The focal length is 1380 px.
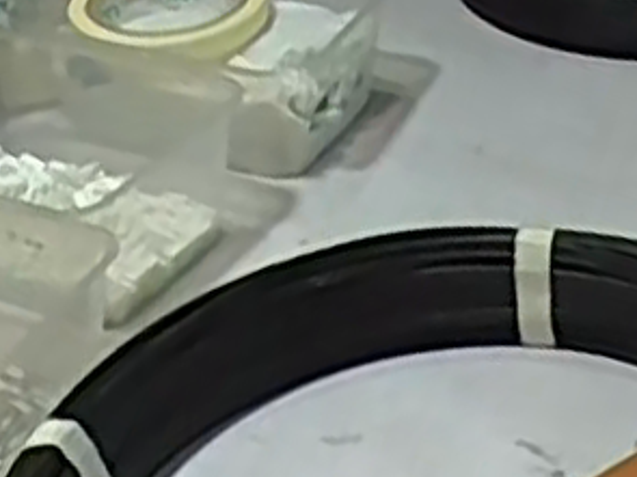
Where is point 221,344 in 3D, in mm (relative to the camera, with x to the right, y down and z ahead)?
(-36, 40, 529)

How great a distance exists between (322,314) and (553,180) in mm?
169

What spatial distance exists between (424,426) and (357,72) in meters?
0.240

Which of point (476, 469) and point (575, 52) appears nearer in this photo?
point (476, 469)

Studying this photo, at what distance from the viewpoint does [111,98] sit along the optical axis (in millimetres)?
702

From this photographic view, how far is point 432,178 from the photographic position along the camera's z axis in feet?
2.182

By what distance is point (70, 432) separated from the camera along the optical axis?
47.0cm

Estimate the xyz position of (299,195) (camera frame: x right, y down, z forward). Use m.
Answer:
(-0.009, -0.021, 0.665)

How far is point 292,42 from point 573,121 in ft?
0.483

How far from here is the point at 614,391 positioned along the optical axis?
52.5cm

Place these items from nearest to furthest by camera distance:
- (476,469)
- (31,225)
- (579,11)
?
(476,469)
(31,225)
(579,11)

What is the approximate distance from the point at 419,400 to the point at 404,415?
0.035 feet

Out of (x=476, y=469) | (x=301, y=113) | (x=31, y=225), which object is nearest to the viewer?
(x=476, y=469)

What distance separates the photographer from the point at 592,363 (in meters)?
0.535

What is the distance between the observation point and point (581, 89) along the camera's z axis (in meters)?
0.725

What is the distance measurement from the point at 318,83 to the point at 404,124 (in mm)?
62

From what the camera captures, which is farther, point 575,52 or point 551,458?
point 575,52

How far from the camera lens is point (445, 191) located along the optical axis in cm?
65.7

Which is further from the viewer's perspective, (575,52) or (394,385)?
(575,52)

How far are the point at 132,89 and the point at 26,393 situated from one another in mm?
189

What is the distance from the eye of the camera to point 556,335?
53.8 centimetres

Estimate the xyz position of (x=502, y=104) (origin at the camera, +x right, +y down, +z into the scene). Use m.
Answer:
(0.097, -0.070, 0.719)

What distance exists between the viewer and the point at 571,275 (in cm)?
52.1
